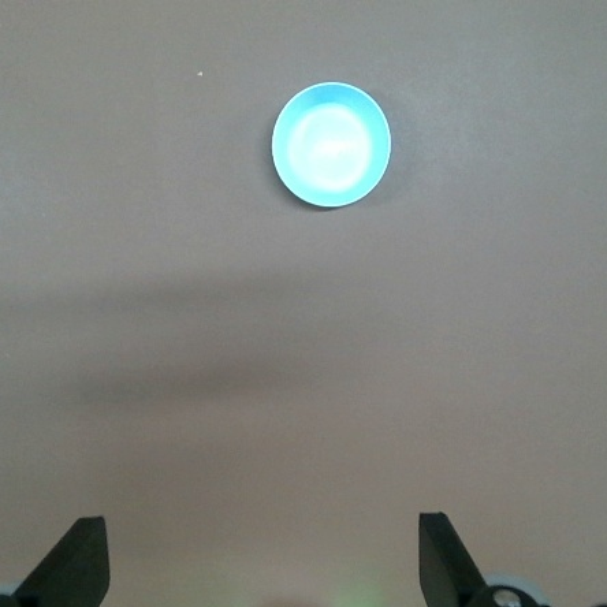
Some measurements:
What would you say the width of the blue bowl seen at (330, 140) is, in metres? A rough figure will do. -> Looks like 0.12 metres.
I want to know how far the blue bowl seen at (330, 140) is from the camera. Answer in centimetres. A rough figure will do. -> It's roughly 57 centimetres from the lens.
